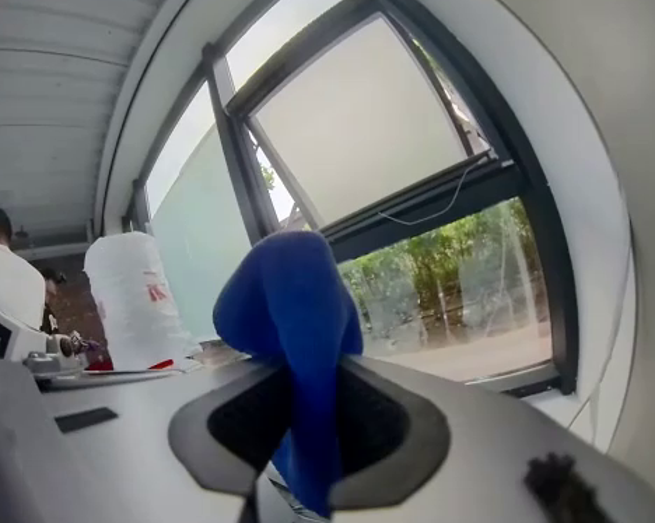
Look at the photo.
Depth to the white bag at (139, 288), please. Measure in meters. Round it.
0.53 meters
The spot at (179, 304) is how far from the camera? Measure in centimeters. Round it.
166 centimeters
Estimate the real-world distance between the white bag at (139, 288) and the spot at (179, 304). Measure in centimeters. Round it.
139 centimeters
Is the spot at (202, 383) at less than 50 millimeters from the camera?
no
